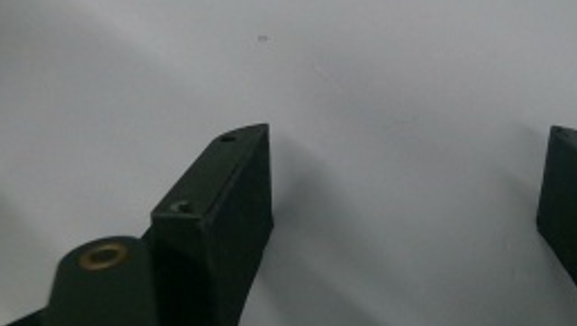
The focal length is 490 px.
For the spot at pixel <28, 259> versus the spot at pixel <37, 46>, the deeper object is the spot at pixel <37, 46>.
The camera sees the spot at pixel <102, 140> at a depth of 12.2 centimetres.
The estimated depth of the spot at pixel <546, 97> from the camera is 11.0 centimetres.
The spot at pixel <477, 57> appears at a camera distance of 11.6 centimetres.
The range from the camera to the spot at pixel <551, 275> is 9.5 centimetres.
Looking through the camera, the spot at pixel <304, 14> is about 12.8 centimetres away.
